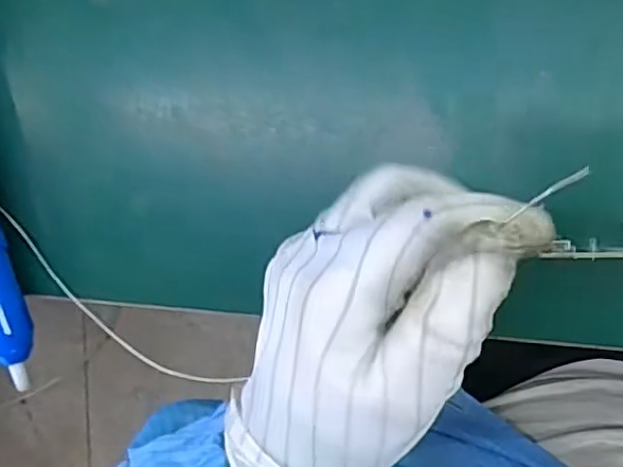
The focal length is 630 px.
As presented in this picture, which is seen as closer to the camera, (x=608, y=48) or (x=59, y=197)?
(x=608, y=48)

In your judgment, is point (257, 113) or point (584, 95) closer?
point (584, 95)

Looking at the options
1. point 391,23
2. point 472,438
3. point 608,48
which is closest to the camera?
point 608,48

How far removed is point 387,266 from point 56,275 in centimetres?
19.5

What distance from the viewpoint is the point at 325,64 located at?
0.921 ft

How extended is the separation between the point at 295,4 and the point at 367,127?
0.191 feet

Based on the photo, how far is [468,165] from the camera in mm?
260

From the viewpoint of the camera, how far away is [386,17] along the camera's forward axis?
270 millimetres

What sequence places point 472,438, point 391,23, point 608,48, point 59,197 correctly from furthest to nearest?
point 472,438 > point 59,197 > point 391,23 > point 608,48

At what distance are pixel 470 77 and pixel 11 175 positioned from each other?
22.0 cm

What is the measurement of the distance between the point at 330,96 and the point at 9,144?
15.7cm

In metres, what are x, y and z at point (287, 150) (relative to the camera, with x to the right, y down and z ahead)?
(-0.008, -0.035, 0.290)

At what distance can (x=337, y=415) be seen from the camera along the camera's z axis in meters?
0.196

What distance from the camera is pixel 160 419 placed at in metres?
0.288

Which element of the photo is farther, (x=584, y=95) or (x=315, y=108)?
(x=315, y=108)

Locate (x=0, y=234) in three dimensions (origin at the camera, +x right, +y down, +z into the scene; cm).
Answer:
(-14.0, 0.3, 33.2)

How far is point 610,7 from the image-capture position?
0.241 m

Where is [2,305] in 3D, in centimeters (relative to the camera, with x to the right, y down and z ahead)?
(-13.9, 3.6, 32.6)

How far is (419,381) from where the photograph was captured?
7.43 inches

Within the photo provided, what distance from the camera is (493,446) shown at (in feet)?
1.157

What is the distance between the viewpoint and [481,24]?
0.256m

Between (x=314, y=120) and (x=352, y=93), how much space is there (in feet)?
0.067
